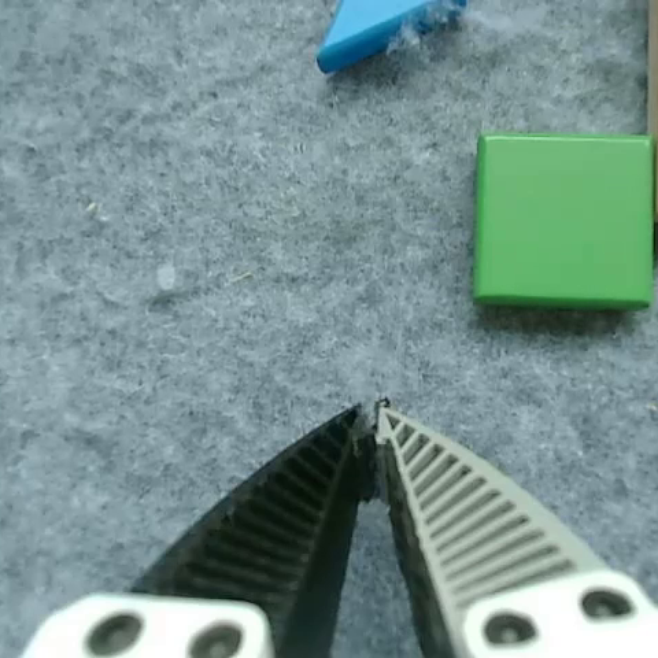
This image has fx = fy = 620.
Q: If air were blown at the green square from the outside inward toward the photo's middle, which way would the green square be pushed, left or right? Format: JSON
A: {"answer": "left"}
Q: Sliding the camera sideways to get the green square out of the shot quickest, which way should it move, left or right? Format: JSON
A: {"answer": "left"}
